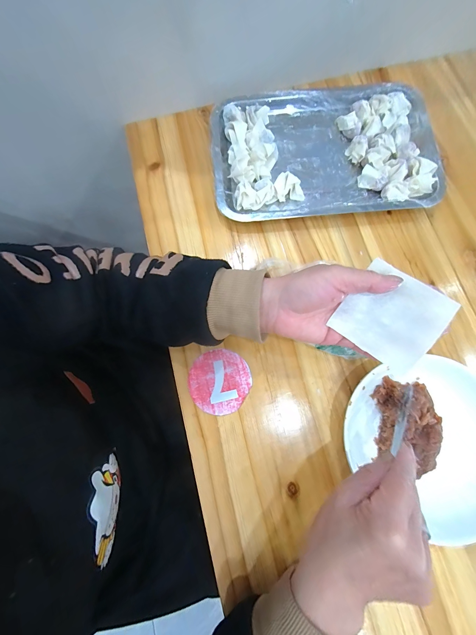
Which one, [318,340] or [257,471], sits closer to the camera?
[318,340]

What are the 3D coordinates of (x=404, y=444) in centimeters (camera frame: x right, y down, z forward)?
(14.9, 11.3, 23.4)

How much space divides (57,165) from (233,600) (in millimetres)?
654

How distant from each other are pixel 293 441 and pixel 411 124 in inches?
17.86

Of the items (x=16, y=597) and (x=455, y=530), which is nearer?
(x=16, y=597)

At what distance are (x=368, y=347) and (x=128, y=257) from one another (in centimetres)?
25.9

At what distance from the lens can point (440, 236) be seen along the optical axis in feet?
1.152

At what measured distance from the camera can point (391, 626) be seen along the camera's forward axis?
261mm

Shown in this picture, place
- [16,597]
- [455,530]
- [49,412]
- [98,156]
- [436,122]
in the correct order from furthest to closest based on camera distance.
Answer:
1. [98,156]
2. [436,122]
3. [455,530]
4. [49,412]
5. [16,597]

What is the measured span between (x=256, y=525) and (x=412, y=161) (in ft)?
1.592

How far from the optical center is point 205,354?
31.9 cm

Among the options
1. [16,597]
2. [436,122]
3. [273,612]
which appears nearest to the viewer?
[16,597]

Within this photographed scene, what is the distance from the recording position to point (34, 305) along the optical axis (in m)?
0.211

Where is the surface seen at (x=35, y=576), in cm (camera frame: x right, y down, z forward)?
(-11.4, 14.6, 14.7)

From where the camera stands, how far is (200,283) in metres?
0.245

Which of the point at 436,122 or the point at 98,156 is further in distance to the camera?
the point at 98,156

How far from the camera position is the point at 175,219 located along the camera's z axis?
1.188 ft

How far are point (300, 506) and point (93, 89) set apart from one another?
1.983 ft

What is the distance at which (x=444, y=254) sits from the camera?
1.132ft

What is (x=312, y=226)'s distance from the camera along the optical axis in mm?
357

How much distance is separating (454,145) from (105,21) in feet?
1.602

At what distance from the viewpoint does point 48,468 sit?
0.594 ft

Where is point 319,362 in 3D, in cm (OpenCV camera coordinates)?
(9.8, 5.5, 31.6)
